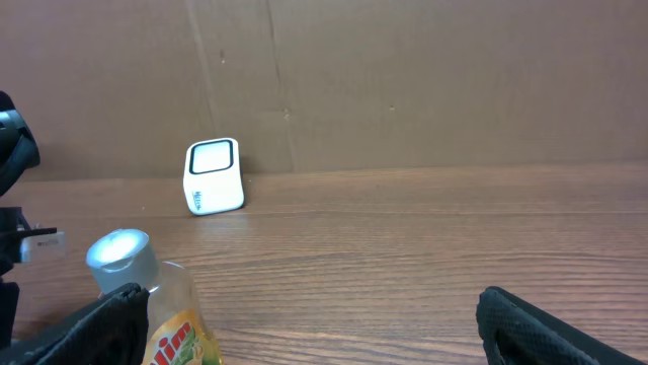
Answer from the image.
how far till the fingertips are even with the bottle cap located at (119, 258)
(A) 4.0 centimeters (B) 7.5 centimeters
B
Looking down from my wrist, is the bottle cap located at (119, 258) off to my left?
(A) No (B) Yes
B
